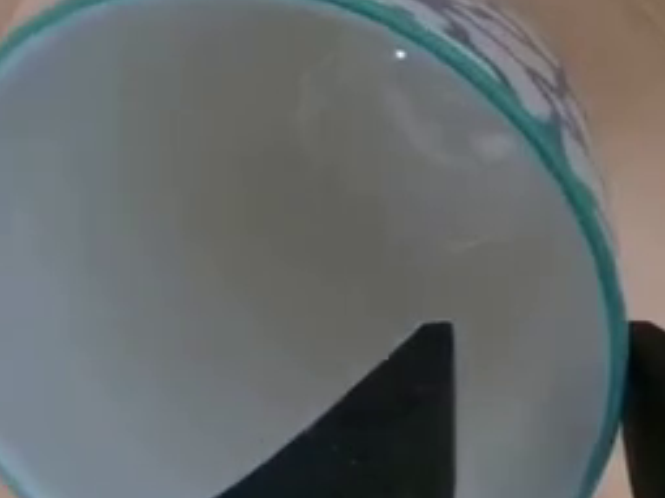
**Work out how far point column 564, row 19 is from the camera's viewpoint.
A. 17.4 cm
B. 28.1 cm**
A

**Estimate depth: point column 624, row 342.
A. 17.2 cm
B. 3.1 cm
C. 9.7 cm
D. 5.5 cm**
C

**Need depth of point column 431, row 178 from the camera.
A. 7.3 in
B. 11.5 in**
A

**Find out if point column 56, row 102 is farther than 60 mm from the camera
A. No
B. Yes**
B

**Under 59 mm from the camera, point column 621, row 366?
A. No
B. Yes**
A

